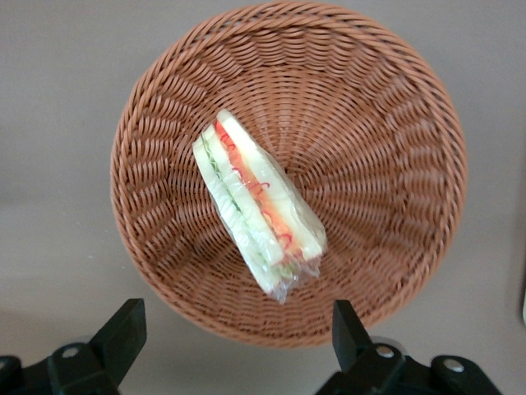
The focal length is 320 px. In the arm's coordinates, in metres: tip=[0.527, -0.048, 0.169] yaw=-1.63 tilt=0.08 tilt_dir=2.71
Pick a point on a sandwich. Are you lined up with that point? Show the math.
Sandwich: pixel (254, 202)
Where the gripper would land: (248, 262)
Offset right in the image ≈ 0.003 m
Offset up in the image ≈ 0.036 m
Image right, in the arm's axes = (cos(yaw), sin(yaw)) = (cos(-1.63), sin(-1.63)) = (-0.059, -0.998)
Image up, in the arm's axes = (-sin(yaw), cos(yaw)) = (0.998, -0.059)
Move = offset right × image right + offset up × image up = 0.003 × (-0.059, -0.998) + 0.036 × (0.998, -0.059) = (0.036, -0.005) m
New position = tip + move = (0.527, -0.048) + (0.036, -0.005) = (0.563, -0.053) m
Distance to move = √(0.036² + (-0.005)²) = 0.036 m
Lined up (within 0.02 m)? 0.036 ≥ 0.02, so no
